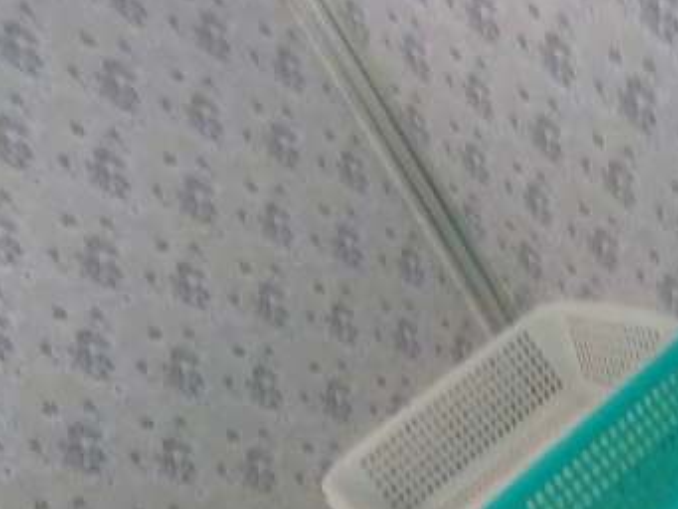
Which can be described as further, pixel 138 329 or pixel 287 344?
pixel 287 344

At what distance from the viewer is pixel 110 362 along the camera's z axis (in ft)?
2.474

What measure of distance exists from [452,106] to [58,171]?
15.57 inches

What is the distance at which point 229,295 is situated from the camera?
0.819 meters

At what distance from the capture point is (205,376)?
2.603ft

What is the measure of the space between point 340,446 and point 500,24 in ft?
1.528

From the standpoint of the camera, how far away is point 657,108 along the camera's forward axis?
651mm

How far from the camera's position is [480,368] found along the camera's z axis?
87.8cm

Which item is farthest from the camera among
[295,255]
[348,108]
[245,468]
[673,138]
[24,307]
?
[348,108]

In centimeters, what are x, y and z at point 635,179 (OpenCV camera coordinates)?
(27.7, -7.1, 71.0)

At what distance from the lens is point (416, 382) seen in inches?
35.83

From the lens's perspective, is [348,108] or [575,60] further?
[348,108]

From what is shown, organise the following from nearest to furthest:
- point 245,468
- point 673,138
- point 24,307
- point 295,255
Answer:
point 673,138 < point 24,307 < point 245,468 < point 295,255

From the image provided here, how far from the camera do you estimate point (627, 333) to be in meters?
0.763

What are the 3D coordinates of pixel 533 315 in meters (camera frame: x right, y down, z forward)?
(0.229, 0.071, 0.892)

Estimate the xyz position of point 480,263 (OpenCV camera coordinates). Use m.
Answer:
(0.174, 0.011, 0.944)

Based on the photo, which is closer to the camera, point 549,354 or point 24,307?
point 24,307

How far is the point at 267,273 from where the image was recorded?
0.841m

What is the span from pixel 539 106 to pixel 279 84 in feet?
0.947

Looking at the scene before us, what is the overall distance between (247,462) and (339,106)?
408mm

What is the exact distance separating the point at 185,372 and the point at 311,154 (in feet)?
0.908

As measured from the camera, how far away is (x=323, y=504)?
831mm
